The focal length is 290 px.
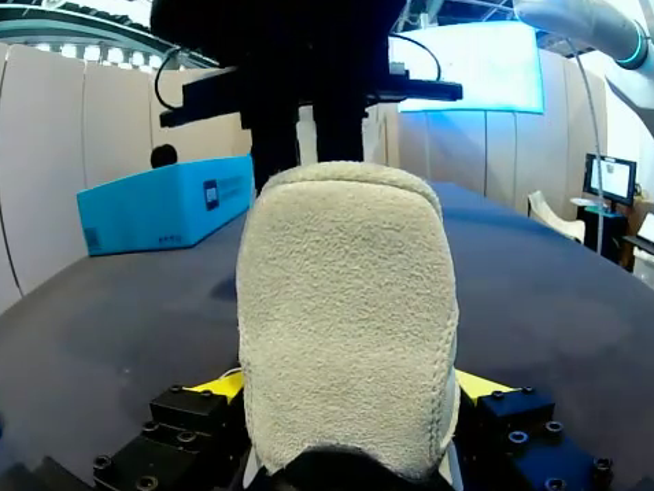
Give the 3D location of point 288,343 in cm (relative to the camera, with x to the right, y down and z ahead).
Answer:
(-0.9, 2.2, 6.2)

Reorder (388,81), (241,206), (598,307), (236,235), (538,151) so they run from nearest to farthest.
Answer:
(388,81), (598,307), (236,235), (241,206), (538,151)

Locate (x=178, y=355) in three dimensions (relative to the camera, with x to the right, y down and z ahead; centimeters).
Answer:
(-11.3, 8.0, 18.7)

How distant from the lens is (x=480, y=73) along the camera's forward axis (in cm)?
142.7

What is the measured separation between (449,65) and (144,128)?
7.992 feet

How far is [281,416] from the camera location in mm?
60

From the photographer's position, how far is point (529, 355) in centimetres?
15.1

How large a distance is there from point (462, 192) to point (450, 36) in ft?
4.90

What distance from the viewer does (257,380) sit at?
64mm

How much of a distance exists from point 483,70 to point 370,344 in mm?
2020

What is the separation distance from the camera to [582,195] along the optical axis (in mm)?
1792

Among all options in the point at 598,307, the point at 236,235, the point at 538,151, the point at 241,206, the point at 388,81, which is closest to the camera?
the point at 388,81

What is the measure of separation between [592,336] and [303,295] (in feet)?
0.78

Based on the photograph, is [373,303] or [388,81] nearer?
[373,303]

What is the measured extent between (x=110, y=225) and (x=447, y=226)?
2.061 ft

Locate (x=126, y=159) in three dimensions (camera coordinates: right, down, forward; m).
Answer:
(-1.703, -0.738, 1.949)

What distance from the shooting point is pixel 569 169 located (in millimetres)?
1749

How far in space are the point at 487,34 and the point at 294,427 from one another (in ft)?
6.99

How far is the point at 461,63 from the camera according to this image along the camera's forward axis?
4.880ft

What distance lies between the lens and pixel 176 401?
6.8 centimetres

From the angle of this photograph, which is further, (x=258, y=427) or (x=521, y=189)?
(x=521, y=189)

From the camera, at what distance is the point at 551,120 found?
1658 mm

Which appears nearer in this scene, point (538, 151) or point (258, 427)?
point (258, 427)
